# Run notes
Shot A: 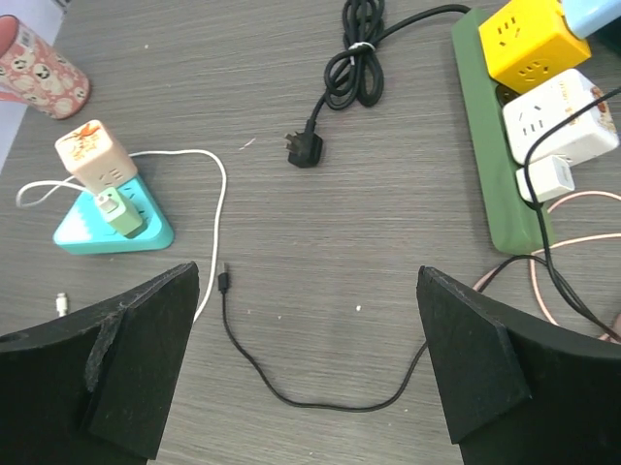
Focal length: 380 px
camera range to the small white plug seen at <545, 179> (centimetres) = 28.8
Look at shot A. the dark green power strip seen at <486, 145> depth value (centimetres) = 33.3
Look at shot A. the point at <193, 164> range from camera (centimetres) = 47.7
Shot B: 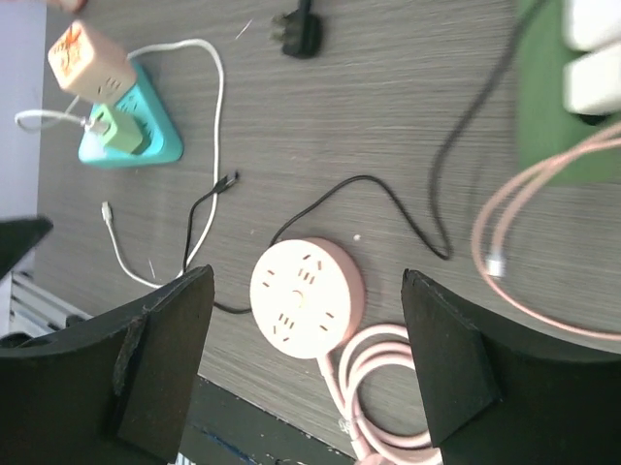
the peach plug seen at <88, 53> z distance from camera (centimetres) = 37.3
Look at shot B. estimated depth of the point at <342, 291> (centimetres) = 29.6
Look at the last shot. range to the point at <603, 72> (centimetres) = 17.7
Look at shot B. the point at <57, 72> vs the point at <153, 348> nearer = point at <153, 348>
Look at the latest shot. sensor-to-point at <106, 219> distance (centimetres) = 50.4
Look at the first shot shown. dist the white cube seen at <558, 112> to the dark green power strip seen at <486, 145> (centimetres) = 6.2
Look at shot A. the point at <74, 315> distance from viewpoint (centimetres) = 9.5
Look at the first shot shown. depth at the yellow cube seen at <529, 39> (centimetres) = 30.7
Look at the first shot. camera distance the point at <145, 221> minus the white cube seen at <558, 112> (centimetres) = 14.7
